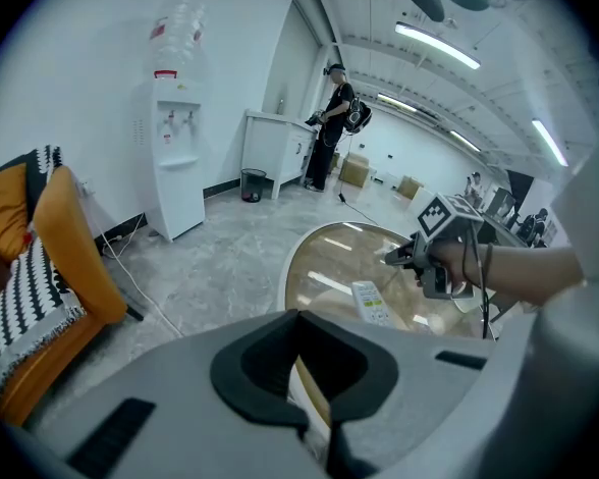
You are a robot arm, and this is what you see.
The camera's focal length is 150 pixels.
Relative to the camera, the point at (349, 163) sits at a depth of three hundred eleven centimetres.
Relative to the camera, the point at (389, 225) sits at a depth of one hundred eighty-eight centimetres.
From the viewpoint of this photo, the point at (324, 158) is one hundred ninety-four centimetres away.
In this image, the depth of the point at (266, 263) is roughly eighty-six centimetres.
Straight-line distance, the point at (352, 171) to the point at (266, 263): three hundred sixteen centimetres.
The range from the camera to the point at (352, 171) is three hundred eighteen centimetres.
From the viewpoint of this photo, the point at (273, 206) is one hundred forty-five centimetres away.
